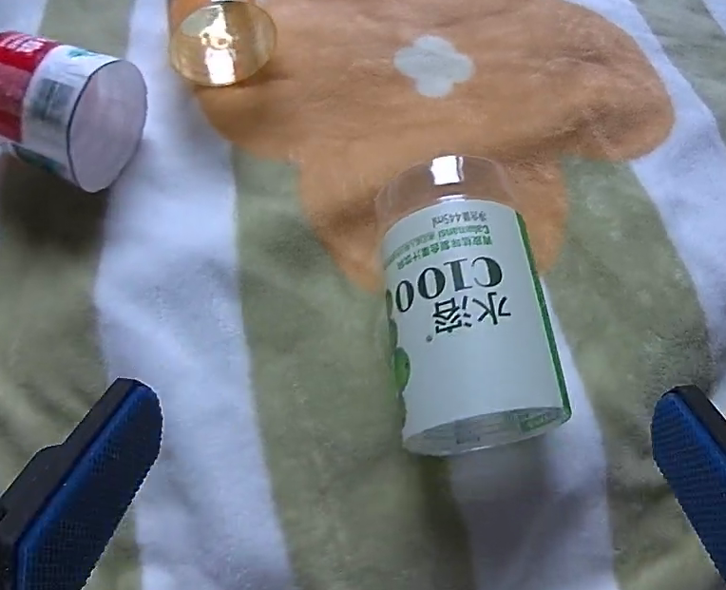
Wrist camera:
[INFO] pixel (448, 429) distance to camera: 0.207 m.
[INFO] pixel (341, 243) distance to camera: 0.280 m.
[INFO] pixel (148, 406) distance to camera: 0.113 m.
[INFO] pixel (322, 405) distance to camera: 0.249 m.
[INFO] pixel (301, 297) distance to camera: 0.267 m.
